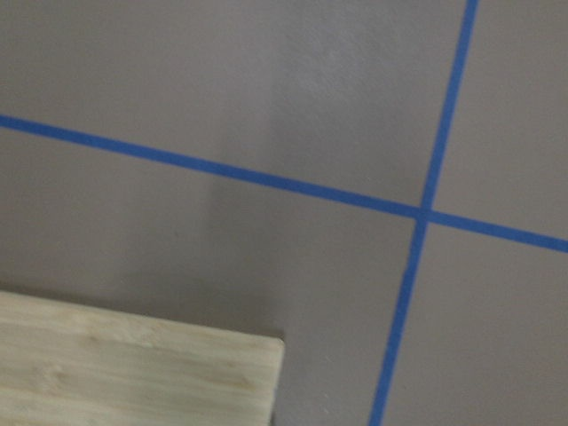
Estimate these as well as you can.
Find the depth of the spot at pixel (70, 168). -> Approximately 33 cm.
Find the depth of the spot at pixel (445, 325). -> Approximately 33 cm.
Find the depth of the spot at pixel (375, 367). -> Approximately 32 cm.
Find the depth of the spot at pixel (516, 106). -> Approximately 35 cm.
Find the depth of the spot at pixel (398, 377). -> Approximately 32 cm.
Find the depth of the spot at pixel (87, 151). -> Approximately 33 cm.
depth from camera for the spot at pixel (469, 164) -> Approximately 34 cm.
Please compute the straight-line distance between the spot at pixel (516, 106) and the spot at pixel (445, 325). -> Approximately 19 cm.
